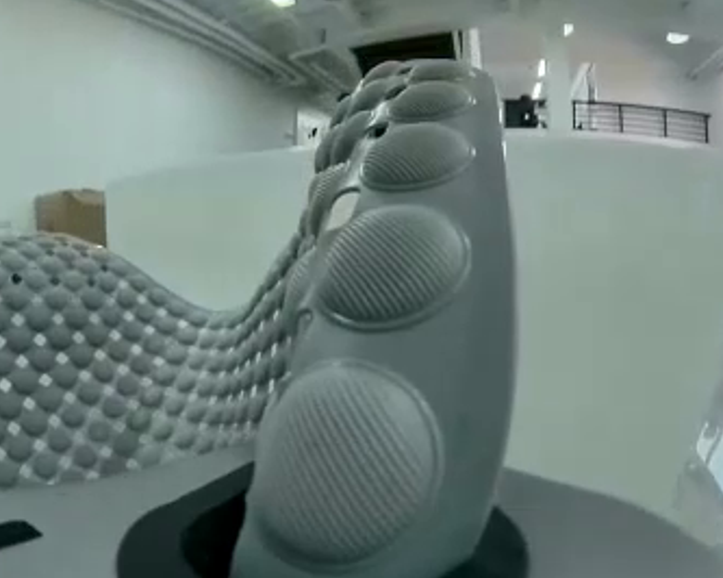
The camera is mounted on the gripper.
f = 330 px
Which of the spot at pixel (535, 407) and the spot at pixel (194, 172) is the camera farther from?
=> spot at pixel (194, 172)
Give me the direct distance from the spot at pixel (118, 142) to the spot at pixel (196, 77). (Unit: feet) Round it.
=> 4
Give me the range from the camera to the spot at pixel (133, 183). (Unit: feet) Round it.
=> 2
Estimate how far the spot at pixel (133, 183) lies from the spot at pixel (430, 48) in the physical scene. (Unit: feet) Round it.
=> 13
Could you estimate how far the spot at pixel (448, 55) is from the camera (feet)? Round it.
=> 11
depth of the spot at pixel (430, 48)
(Unit: feet) Round it.
=> 11
